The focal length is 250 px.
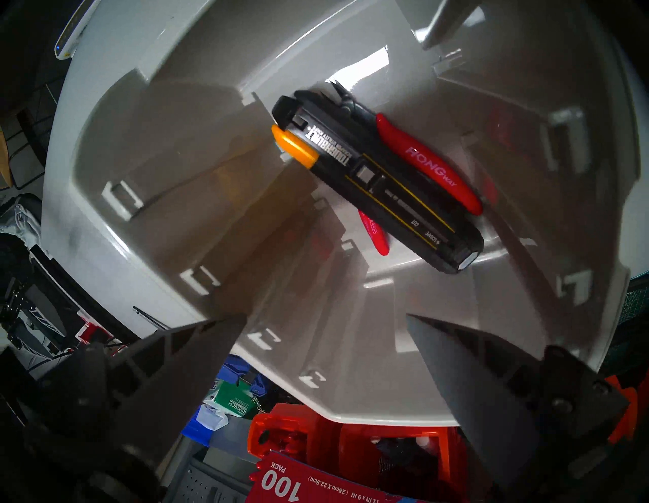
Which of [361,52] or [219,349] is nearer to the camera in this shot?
[219,349]

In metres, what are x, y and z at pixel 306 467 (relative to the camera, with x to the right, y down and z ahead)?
(-0.014, 0.178, 0.180)

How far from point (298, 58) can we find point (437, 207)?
0.12 m

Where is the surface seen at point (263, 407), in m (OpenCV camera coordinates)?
(-0.125, 0.320, 0.481)

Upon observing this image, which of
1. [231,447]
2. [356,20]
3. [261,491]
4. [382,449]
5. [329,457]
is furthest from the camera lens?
[231,447]

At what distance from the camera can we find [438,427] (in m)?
0.18

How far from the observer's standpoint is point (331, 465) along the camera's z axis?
0.23 metres

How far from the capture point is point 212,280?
0.364 feet

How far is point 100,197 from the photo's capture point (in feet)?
0.25

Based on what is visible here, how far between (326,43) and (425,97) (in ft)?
0.21

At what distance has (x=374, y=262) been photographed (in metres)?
0.22

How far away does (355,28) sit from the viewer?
0.12 meters

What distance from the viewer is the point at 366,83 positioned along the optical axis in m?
0.14

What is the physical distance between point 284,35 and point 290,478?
314 mm

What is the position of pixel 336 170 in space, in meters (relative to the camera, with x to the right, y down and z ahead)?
(0.007, -0.048, 0.144)

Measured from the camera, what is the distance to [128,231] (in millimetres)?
85

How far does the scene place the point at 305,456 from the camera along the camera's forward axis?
23.4cm

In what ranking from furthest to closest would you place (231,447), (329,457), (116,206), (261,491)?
1. (231,447)
2. (329,457)
3. (261,491)
4. (116,206)

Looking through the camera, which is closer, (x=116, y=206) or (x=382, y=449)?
(x=116, y=206)

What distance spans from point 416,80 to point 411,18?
3.4 centimetres

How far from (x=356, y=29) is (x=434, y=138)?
0.255 feet

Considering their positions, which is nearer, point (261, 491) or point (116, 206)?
point (116, 206)

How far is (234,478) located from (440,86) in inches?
27.91
